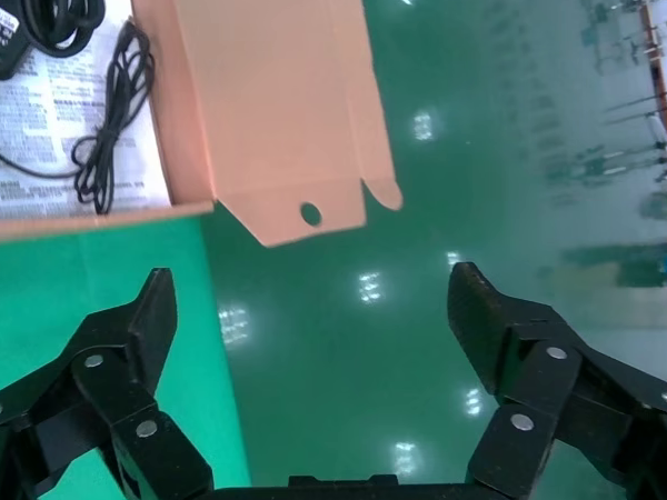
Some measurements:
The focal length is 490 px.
Camera-to-point (189, 261) range? No need to be exact. Say it as you would aloud.

sixteen inches

Camera-to-point (62, 341) range? No need to be exact. Say it as you would aloud.

twelve inches

Camera-to-point (460, 281) range? No need to be exact. Say it as you would aloud.

six inches

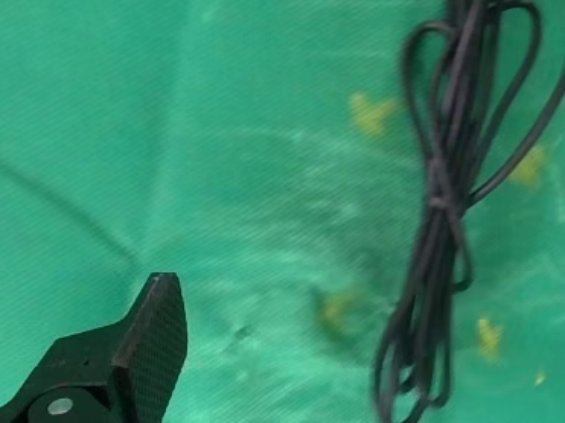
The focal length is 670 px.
Camera-to-point (99, 309) range? No need to be exact. Say it as you would aloud.

seven inches

Camera-to-point (381, 253) range? No need to be exact. Say it as you would aloud.

eight inches

Camera-to-point (154, 183) range? No need to be exact. Say it as you would aloud.

seven inches

